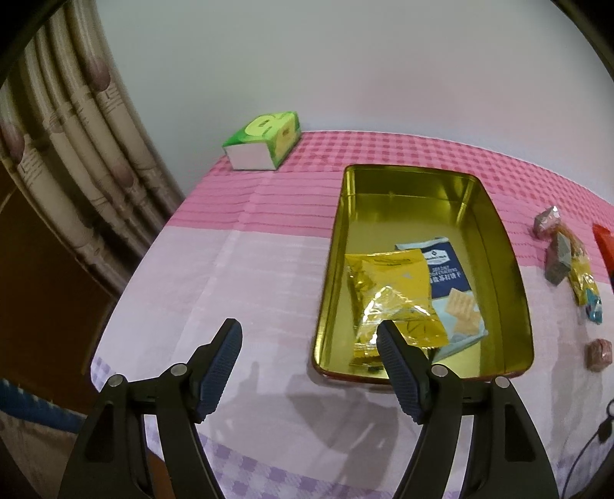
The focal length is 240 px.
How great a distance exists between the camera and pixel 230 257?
27.7 cm

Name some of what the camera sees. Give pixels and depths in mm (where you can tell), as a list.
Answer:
- blue-and-white cracker packet (453, 284): 186 mm
- gold-lined tin box (499, 246): 182 mm
- green tissue box (265, 140): 335 mm
- black cable (603, 434)
- yellow snack packet (392, 292): 170 mm

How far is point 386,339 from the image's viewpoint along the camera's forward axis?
97 millimetres

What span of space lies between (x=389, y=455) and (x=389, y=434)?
0.019 meters

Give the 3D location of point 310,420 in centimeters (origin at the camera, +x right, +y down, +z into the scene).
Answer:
(0.2, 12.9, 15.7)

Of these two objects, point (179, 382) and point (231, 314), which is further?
point (231, 314)

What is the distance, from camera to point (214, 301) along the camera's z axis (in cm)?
24.2

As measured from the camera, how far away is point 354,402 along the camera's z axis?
161mm

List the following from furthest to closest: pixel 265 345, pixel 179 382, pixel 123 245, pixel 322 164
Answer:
pixel 123 245 → pixel 322 164 → pixel 265 345 → pixel 179 382

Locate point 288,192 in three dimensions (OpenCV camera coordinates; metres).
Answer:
(-0.027, -0.097, 0.332)

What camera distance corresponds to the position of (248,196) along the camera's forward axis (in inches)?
13.61

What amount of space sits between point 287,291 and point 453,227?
0.207 meters

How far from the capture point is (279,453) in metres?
0.142

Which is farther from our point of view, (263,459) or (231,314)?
(231,314)

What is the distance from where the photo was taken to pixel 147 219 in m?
0.666

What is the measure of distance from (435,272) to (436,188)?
0.130 meters

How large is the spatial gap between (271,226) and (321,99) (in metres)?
0.303

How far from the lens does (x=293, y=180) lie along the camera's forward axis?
1.148 ft
